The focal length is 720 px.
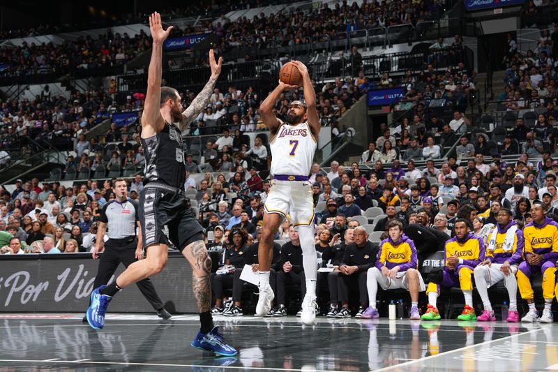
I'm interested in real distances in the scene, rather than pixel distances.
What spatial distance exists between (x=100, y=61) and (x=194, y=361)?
100.0 ft

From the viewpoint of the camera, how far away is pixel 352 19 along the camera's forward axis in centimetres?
2945

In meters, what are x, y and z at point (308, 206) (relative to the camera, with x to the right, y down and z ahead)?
(0.32, 0.22, 7.68)

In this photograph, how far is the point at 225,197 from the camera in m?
17.8

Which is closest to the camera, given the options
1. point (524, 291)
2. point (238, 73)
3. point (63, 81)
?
point (524, 291)

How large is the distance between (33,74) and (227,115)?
14.3 metres

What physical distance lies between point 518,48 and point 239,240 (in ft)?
60.0

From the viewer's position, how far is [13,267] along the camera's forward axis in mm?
13531

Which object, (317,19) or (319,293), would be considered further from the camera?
(317,19)

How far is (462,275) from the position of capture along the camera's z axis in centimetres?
1041

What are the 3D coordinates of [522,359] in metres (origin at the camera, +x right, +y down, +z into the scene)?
(1.97, 1.40, 5.78)

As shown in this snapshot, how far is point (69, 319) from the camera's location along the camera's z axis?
11148mm

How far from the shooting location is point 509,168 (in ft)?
48.5

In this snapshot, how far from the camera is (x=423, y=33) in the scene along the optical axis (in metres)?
26.9

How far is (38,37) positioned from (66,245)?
2767cm

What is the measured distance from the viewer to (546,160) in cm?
1511

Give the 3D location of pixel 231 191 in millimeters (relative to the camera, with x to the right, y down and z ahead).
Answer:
(-1235, 144, 18531)

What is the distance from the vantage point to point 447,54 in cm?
2458

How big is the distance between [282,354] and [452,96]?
54.1ft

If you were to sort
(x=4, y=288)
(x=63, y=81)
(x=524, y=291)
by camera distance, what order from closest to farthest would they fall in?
1. (x=524, y=291)
2. (x=4, y=288)
3. (x=63, y=81)

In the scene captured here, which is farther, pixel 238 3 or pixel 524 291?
pixel 238 3

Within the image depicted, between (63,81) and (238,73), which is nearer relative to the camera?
(238,73)

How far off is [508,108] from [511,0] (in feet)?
29.6
